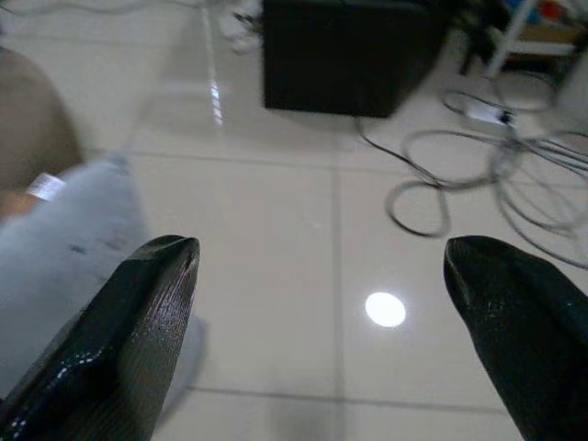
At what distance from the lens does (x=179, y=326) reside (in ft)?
0.290

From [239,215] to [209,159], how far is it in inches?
7.32

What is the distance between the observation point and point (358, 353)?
659 mm

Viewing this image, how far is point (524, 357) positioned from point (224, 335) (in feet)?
2.090

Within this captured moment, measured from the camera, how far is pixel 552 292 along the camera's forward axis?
0.068 meters

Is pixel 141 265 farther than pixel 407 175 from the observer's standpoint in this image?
No

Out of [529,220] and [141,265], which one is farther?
[529,220]

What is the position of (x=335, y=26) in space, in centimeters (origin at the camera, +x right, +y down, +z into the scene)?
(9.6, -44.0, 84.7)

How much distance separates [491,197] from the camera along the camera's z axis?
0.883 m

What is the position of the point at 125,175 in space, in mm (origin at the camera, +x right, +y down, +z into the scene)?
(-194, -50, 431)

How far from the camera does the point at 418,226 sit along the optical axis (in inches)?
32.50

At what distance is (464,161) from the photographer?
950mm

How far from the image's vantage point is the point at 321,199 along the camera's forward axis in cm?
85.6

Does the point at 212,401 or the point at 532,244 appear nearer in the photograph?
the point at 212,401

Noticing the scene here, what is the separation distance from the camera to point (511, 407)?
7.7cm

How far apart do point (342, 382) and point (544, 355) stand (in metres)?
0.616

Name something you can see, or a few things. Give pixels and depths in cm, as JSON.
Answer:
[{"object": "grey pillow", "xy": [64, 239], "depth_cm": 36.7}]

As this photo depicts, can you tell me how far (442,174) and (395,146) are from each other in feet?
0.453
